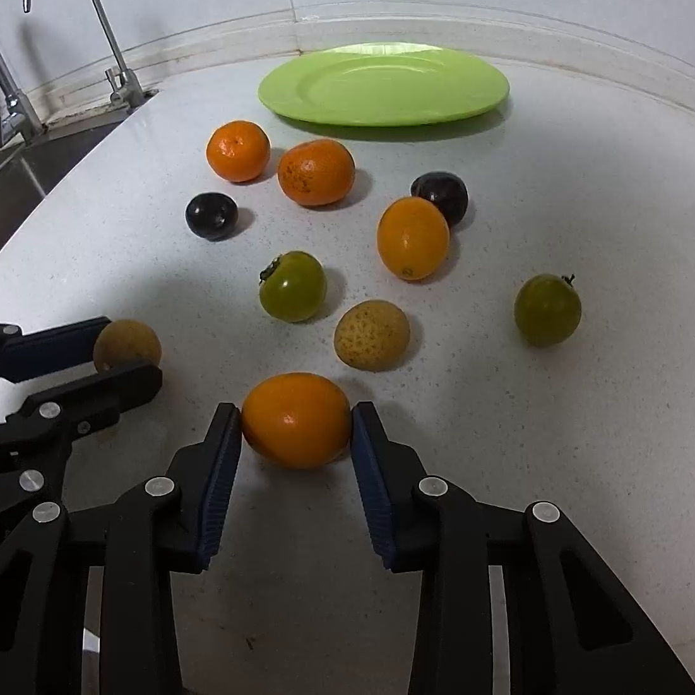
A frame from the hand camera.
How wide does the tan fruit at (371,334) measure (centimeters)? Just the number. 2.6
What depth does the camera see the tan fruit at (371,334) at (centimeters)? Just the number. 13.0
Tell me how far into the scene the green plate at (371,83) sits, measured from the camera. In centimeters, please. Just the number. 30.2
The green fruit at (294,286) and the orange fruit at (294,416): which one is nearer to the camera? orange fruit
